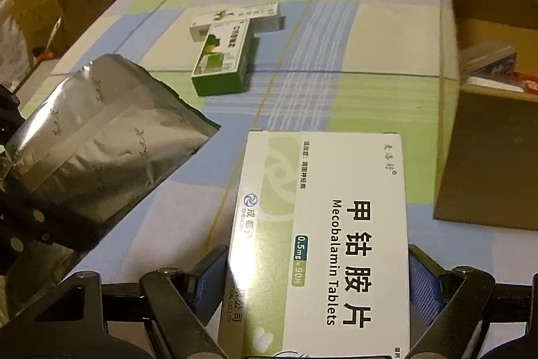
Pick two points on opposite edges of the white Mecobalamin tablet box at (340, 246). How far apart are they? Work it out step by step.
Real size ≈ 6.0 cm
Opposite edges: (230, 244), (407, 248)
Size in the image = √((407 - 230)² + (248 - 244)²) = 177 px
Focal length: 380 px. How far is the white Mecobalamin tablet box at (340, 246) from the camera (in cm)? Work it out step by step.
Distance from the camera = focal length × real size / size in the image = 380 × 6.0 / 177 = 12.9 cm
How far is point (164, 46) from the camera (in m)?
0.505
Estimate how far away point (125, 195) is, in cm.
19.5
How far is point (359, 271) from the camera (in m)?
0.119
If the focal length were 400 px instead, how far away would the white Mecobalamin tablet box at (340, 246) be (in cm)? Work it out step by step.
Distance from the camera = focal length × real size / size in the image = 400 × 6.0 / 177 = 13.6 cm
